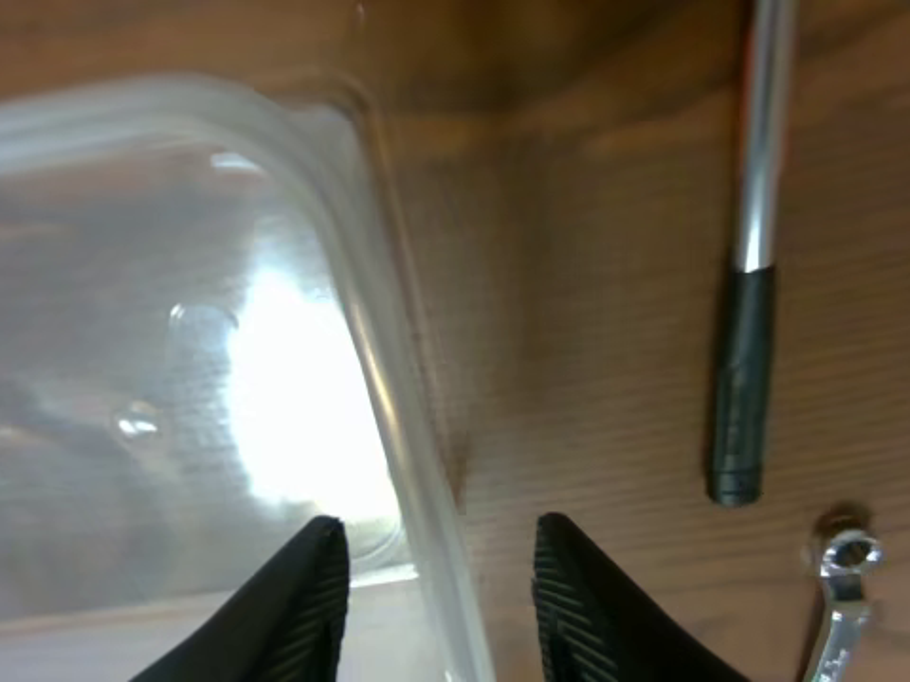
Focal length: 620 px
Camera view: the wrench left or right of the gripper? right
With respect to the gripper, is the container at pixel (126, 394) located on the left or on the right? left
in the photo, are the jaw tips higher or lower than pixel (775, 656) higher
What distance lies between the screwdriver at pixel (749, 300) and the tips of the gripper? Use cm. 12.0
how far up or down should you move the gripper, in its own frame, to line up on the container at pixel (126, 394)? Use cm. down 2.3
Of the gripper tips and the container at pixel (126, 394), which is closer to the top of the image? the container at pixel (126, 394)
